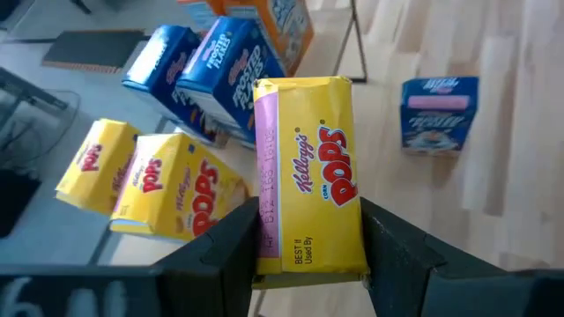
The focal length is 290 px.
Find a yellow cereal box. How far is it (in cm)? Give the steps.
Location: (89, 185)
Edge pixels: (81, 208), (111, 120)
Size in the image = sqrt((111 - 81)^2 + (208 - 120)^2) = 93 px
Actual size ≈ 7.3 cm
Depth = focal length * actual size / size in the image = 290 * 7.3 / 93 = 22.8 cm
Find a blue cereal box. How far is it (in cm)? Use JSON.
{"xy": [439, 99], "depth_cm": 29.1}
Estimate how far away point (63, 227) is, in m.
1.906
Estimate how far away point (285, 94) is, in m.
0.095
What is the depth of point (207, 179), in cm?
23.2
